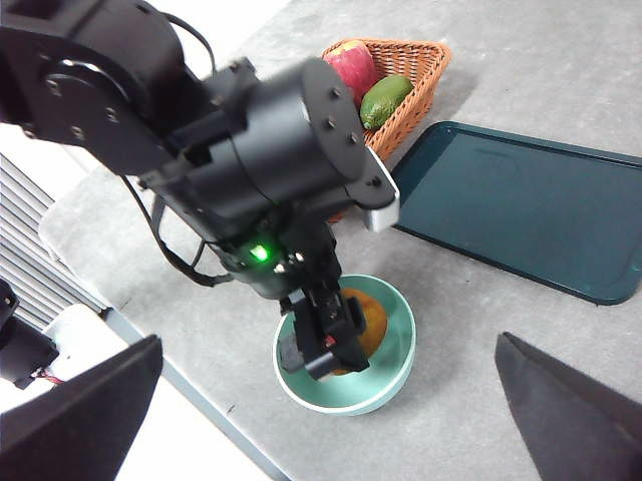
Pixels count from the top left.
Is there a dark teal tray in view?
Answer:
Yes.
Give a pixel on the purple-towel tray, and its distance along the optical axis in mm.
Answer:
Not in view.
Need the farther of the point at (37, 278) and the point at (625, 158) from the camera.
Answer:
The point at (37, 278).
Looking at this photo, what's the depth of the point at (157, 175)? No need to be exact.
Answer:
About 229 mm.
